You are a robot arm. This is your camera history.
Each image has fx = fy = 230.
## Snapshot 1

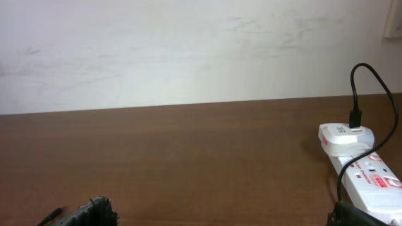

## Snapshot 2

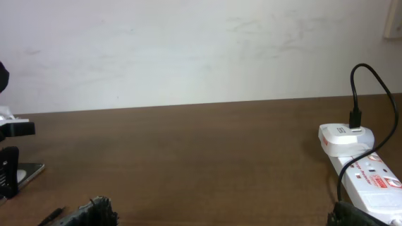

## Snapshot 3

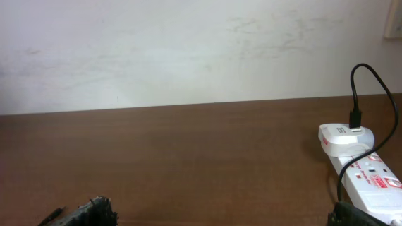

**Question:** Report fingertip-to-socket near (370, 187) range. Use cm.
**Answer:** 27.5

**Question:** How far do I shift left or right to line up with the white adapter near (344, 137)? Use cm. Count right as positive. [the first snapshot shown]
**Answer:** 19.5

